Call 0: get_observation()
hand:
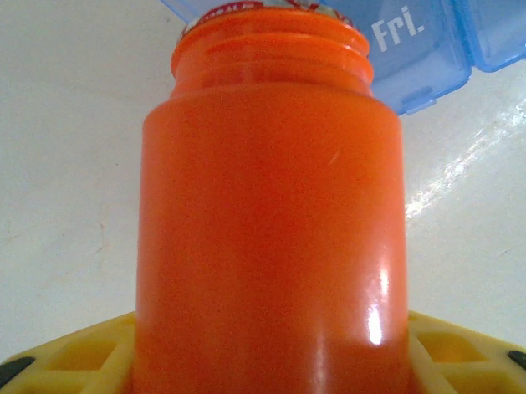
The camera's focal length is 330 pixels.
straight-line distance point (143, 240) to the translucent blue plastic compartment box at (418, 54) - 7.8 centimeters.
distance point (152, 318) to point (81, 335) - 2.3 centimeters.
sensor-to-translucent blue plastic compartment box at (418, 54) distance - 8.0 centimeters.
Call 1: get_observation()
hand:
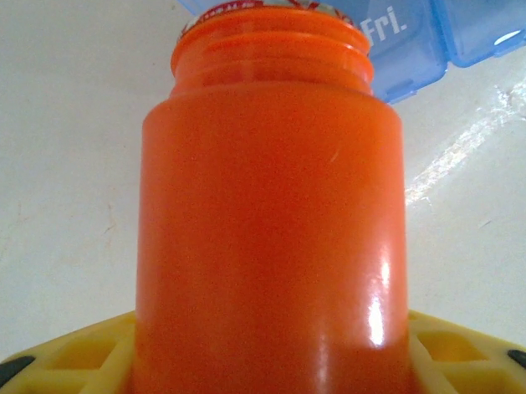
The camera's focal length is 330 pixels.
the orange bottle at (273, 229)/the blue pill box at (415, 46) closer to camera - The orange bottle.
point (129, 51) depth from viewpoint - 12.4 centimeters.
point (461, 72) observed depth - 11.1 centimeters.
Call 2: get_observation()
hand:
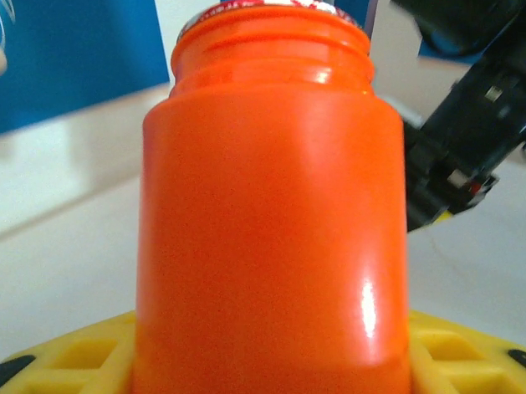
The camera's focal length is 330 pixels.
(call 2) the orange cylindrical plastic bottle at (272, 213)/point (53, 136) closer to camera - The orange cylindrical plastic bottle at (272, 213).
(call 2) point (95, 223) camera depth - 46.7 centimeters.
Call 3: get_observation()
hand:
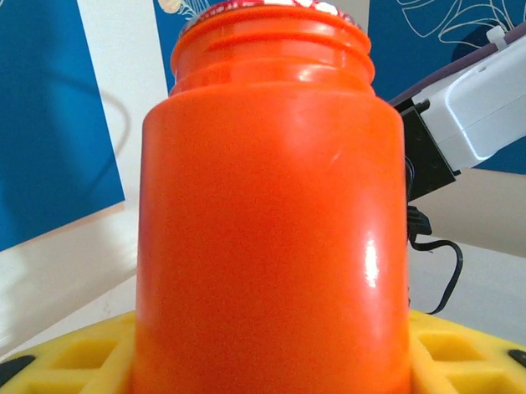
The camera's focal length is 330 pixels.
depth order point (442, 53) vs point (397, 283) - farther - Point (442, 53).
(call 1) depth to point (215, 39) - 6.5 centimeters.
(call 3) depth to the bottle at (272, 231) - 5.5 centimeters.
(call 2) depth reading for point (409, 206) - 20.5 centimeters.
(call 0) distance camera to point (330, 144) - 5.9 centimeters.
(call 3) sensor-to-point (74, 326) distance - 46.3 centimeters.
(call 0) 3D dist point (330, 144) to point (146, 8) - 8.6 centimeters.
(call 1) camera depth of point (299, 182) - 5.6 centimeters.
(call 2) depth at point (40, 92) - 42.5 centimeters.
